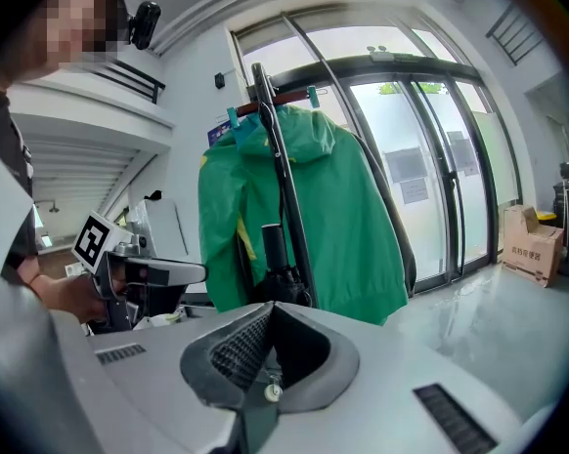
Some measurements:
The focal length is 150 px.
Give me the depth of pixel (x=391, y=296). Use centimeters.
32.1 centimeters
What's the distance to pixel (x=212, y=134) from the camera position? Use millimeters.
1260 millimeters
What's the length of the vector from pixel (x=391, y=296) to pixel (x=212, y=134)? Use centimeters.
177.6 centimeters
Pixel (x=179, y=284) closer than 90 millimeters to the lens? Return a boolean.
false
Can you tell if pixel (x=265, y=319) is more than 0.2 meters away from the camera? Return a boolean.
false
